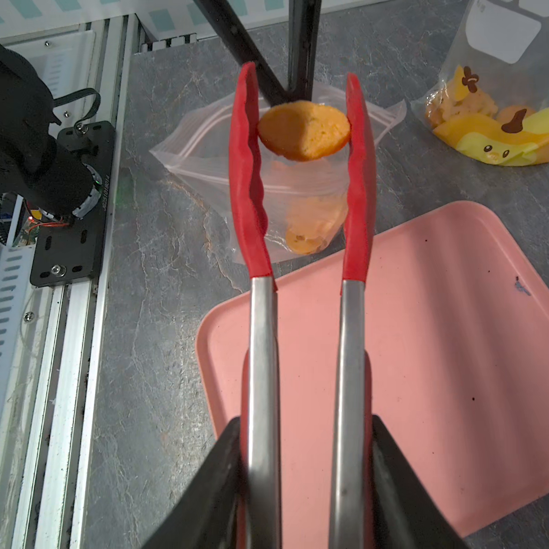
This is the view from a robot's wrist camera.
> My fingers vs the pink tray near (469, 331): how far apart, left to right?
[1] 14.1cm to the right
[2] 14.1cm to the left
[1]
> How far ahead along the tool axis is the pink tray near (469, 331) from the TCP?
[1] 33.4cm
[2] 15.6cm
[2]
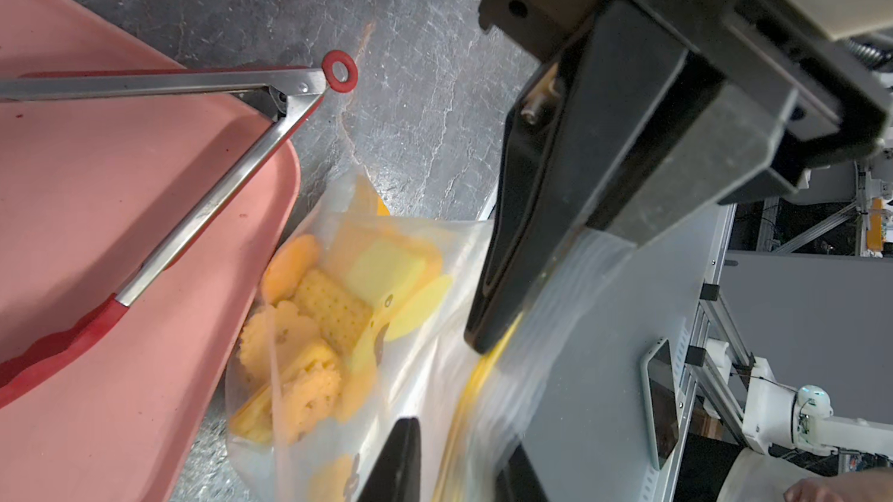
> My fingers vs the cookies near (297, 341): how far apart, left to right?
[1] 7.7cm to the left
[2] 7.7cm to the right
[1]
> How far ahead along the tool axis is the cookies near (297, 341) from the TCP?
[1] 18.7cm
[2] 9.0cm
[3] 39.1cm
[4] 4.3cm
[2]
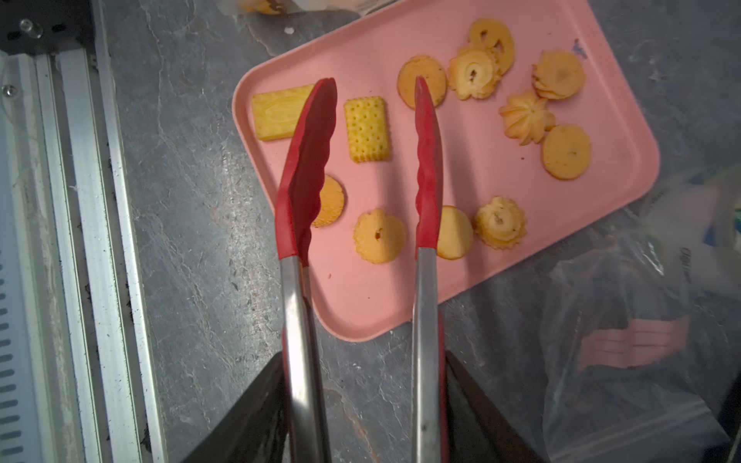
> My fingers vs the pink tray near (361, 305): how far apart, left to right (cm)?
0.4cm to the left
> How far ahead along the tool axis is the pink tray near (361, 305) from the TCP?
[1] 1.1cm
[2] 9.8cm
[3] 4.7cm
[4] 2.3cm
[2]
